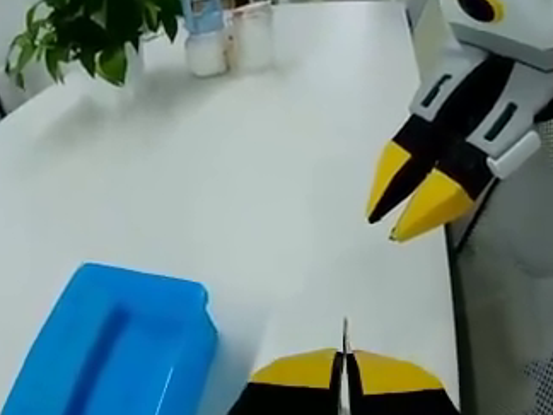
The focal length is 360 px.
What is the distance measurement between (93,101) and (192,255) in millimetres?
630

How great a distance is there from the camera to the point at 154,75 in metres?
0.817

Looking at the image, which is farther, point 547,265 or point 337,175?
point 337,175

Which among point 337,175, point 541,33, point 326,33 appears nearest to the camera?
point 541,33

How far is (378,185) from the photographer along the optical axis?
0.205m

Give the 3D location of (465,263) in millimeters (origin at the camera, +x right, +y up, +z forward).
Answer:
(165, -54, 287)

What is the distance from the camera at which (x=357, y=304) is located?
0.863ft

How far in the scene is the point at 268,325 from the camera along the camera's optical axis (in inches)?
10.38

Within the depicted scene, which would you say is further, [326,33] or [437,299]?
[326,33]

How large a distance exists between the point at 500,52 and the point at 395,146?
0.086m

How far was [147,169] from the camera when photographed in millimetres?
469

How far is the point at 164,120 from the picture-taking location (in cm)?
59.0

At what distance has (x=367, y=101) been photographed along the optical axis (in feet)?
1.775

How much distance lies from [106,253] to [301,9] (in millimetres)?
1366

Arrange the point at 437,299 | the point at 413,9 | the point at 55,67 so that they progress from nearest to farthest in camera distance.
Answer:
the point at 437,299 < the point at 55,67 < the point at 413,9

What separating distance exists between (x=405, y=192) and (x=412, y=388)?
5.71 inches

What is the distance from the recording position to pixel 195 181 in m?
0.427

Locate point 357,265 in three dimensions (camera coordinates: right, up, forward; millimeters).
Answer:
(67, -49, 294)

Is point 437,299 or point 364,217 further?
point 364,217

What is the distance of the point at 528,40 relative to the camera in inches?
5.06

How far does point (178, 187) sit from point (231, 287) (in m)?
0.176

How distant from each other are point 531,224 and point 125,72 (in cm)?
65.8

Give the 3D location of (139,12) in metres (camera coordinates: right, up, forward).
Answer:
(-0.269, 0.340, 0.556)
